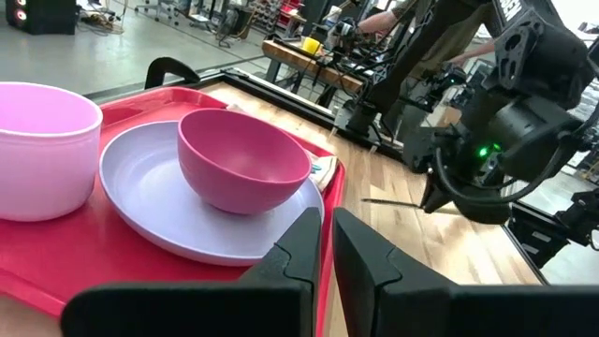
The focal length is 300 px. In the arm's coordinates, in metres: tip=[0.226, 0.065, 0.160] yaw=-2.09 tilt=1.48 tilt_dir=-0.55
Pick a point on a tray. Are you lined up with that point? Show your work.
Tray: pixel (71, 253)
Spot straight below the gripper: below the image
Offset right in the image ≈ -0.153 m
Offset up in the image ≈ 0.103 m
Image right, in the arm's axes = (cos(yaw), sin(yaw)) = (cos(-2.09), sin(-2.09)) = (-0.496, -0.868)
Image up, in the arm's axes = (-sin(yaw), cos(yaw)) = (0.868, -0.496)
Move = offset right * image right + offset up * image up = -0.153 * (-0.496, -0.868) + 0.103 * (0.868, -0.496) = (0.165, 0.082) m
New position = tip + move = (0.226, 0.065) + (0.165, 0.082) = (0.391, 0.147) m
Length of the move = sqrt(0.165^2 + 0.082^2) = 0.184 m
Lined up (within 0.02 m)? 0.184 >= 0.02, so no
